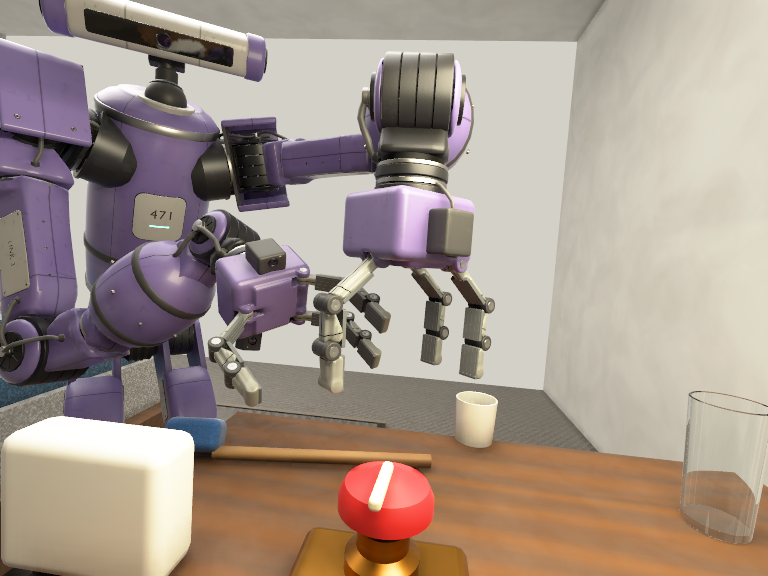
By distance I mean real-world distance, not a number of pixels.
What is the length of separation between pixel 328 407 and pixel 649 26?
9.496 ft

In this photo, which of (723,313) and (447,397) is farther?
(447,397)

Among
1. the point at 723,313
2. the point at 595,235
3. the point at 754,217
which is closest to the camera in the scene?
the point at 754,217

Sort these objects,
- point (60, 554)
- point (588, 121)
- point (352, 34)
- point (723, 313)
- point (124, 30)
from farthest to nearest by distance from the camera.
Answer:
point (352, 34)
point (588, 121)
point (723, 313)
point (124, 30)
point (60, 554)

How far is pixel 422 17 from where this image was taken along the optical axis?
3099 millimetres

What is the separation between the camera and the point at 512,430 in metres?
2.575

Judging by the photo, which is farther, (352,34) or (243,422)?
(352,34)

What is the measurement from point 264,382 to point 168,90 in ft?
9.007

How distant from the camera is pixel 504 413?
286.6 centimetres

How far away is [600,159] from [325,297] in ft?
9.440

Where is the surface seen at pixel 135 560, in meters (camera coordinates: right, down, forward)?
(-0.175, 0.191, 0.284)

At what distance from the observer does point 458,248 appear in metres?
0.310

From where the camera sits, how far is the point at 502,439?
2.430 metres

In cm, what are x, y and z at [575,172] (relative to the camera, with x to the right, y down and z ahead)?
(146.6, -88.4, 308.9)

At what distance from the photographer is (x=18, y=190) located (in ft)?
1.970

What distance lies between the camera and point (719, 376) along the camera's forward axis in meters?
1.444

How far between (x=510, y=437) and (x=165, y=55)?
8.159 ft

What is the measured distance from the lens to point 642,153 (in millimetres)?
2104

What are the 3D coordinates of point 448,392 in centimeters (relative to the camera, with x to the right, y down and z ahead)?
(51.9, 84.1, 324.8)

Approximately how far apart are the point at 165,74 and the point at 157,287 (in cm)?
48.0

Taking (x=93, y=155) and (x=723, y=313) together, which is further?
(x=723, y=313)

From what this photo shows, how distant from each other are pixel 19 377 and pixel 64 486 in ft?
1.242

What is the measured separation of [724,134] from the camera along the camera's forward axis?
1.511m
